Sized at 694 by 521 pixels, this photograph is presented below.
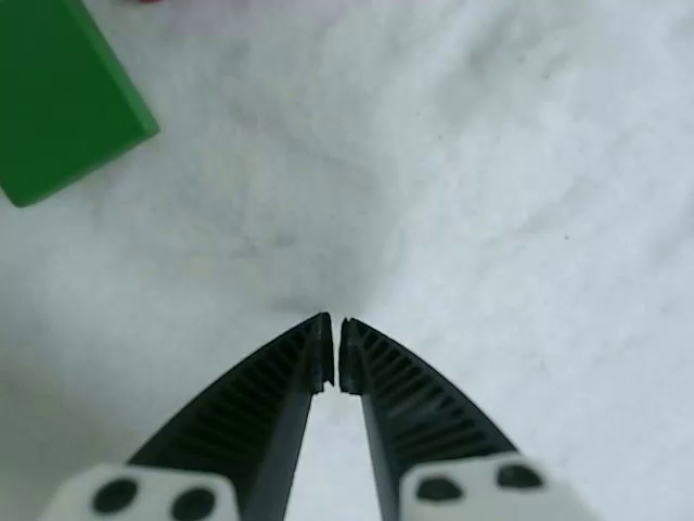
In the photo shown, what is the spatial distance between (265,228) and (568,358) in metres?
0.089

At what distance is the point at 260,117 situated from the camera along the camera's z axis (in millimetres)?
112

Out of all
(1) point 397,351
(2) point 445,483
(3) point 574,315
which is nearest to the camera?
(2) point 445,483

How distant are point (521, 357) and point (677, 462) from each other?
0.209 ft

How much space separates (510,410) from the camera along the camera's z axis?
13.9 centimetres

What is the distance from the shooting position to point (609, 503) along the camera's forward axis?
0.150m

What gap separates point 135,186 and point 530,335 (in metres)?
0.107

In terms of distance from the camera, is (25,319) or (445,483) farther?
(25,319)

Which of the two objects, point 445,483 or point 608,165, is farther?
point 608,165

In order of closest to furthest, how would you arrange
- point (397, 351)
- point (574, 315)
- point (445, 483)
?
1. point (445, 483)
2. point (397, 351)
3. point (574, 315)

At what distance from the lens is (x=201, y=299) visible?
0.124 metres

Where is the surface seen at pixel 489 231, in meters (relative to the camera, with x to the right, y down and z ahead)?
(0.033, -0.007, 0.123)

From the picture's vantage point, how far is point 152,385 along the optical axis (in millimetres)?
130

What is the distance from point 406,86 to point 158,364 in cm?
9.3

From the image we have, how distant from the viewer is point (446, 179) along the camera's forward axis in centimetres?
11.9

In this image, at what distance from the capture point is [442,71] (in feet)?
0.366

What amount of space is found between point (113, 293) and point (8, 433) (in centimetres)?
5.1

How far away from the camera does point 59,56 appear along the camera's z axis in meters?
0.096

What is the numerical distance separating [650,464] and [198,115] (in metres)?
0.159

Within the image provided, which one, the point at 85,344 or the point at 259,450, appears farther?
the point at 85,344

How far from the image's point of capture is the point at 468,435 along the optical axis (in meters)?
0.084

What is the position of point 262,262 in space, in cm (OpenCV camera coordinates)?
(-2.4, 0.0, 12.2)

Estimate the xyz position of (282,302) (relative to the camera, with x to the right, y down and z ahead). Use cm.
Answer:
(-2.0, 1.1, 12.5)
